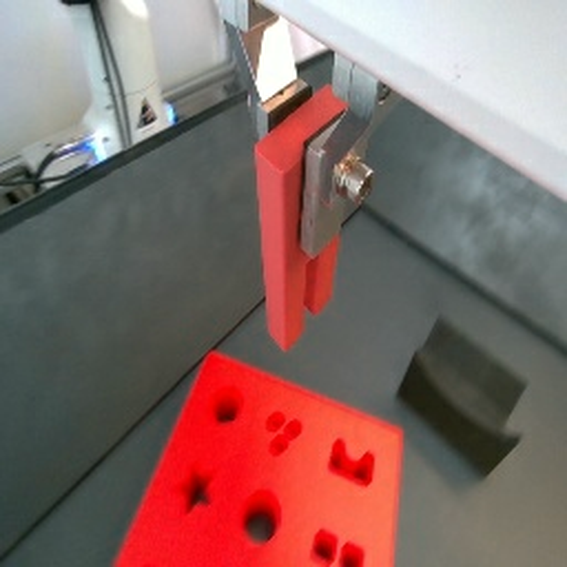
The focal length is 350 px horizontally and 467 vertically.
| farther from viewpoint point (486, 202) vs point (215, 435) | Point (486, 202) |
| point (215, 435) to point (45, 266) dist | 222mm |
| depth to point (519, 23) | 59mm |
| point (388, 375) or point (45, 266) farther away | Point (388, 375) |
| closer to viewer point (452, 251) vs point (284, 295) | Point (284, 295) |
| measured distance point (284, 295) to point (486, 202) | 538mm |
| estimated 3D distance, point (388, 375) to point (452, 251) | 223mm |
